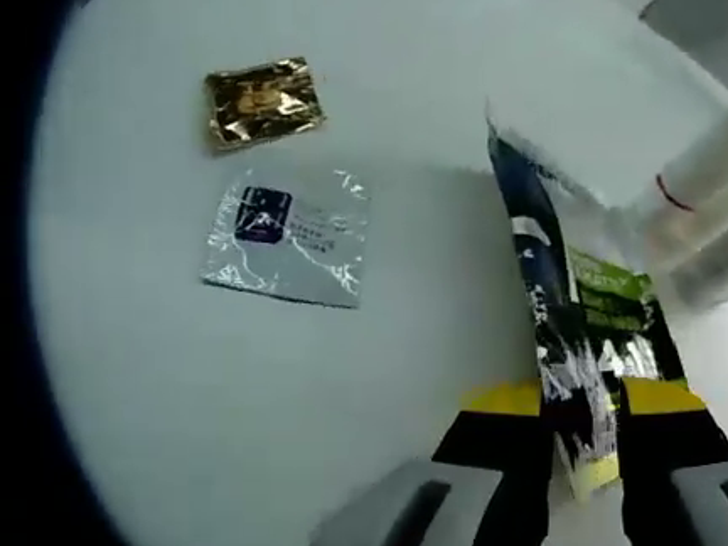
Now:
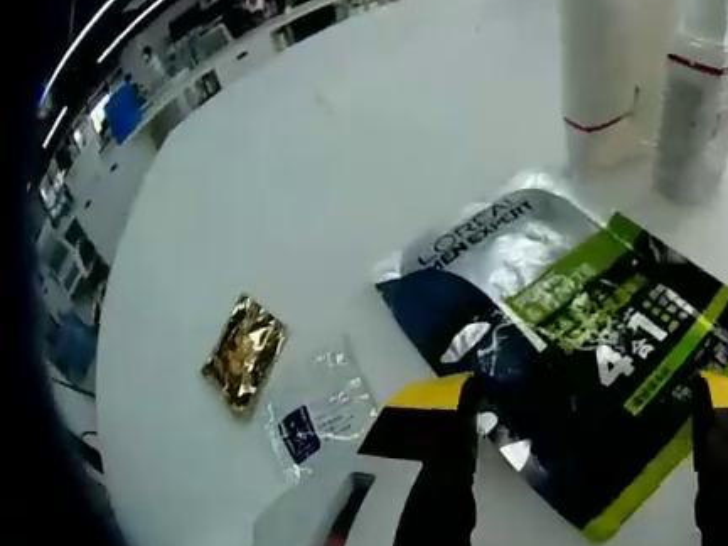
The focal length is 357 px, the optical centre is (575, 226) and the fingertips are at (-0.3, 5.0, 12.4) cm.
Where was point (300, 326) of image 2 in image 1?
[336, 131]
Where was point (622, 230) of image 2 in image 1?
[645, 286]
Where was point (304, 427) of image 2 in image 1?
[274, 213]
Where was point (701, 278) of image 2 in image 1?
[674, 360]
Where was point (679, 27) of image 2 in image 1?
out of view
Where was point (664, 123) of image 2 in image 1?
[722, 238]
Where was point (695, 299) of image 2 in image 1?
[664, 369]
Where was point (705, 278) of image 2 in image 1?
[676, 362]
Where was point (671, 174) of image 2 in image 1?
[699, 275]
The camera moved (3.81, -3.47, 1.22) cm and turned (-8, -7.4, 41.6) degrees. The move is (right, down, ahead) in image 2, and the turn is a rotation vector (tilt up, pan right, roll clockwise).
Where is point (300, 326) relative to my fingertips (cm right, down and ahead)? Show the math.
In image 1: (336, 131)
Lens distortion: too large to triangulate
Depth by eye ≈ 13.7 cm
Right of the camera ≈ -14.0 cm
Down from the camera ≈ 5.1 cm
From the fingertips = (right, down, depth) − fingertips = (-14.0, 5.1, 13.7) − (-0.3, 5.0, 12.4) = (-13.7, 0.1, 1.3) cm
Between the fingers? no
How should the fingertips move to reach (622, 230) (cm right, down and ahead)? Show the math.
In image 1: (645, 286)
Lens distortion: small
Corrected for the turn = (645, 286) rotated by (8, 7.4, -41.6) degrees = (696, 161)
Disparity in x = 696 − 622 = 74 px
Pixels from centre = 696 − 575 = 121 px
Depth = (focal length × move right − pixels from centre × move ahead) / disparity = (357 × 3.81 − 121 × 1.22) / 74 = (1360.17 − 147.62) / 74 = 1212.55 / 74 = 16.4 cm
Right of the camera = (x − centre x) × depth / focal length = (622 − 575) × 16.4 / 357 = 2.2 cm
Down from the camera = (y − centre y) × depth / focal length = (230 − 226) × 16.4 / 357 = 0.2 cm
From the fingertips = (right, down, depth) − fingertips = (2.2, 0.2, 16.4) − (-0.3, 5.0, 12.4) = (2.5, -4.8, 4.0) cm
Between the fingers? no
